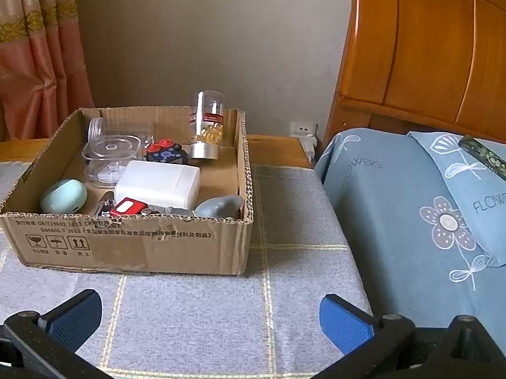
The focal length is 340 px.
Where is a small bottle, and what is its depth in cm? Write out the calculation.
Location: (206, 108)
Endpoints: (205, 158), (207, 90)
Apparent size = √((207 - 205)² + (158 - 90)²) = 68 px
Real size ≈ 9.4 cm
Depth = focal length × real size / apparent size = 340 × 9.4 / 68 = 47.0 cm
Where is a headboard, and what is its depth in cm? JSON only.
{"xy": [460, 40], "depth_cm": 65.2}
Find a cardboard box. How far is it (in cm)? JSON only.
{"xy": [80, 241], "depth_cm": 30.7}
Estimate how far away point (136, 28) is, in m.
0.869
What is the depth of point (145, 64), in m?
0.947
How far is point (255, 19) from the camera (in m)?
0.849
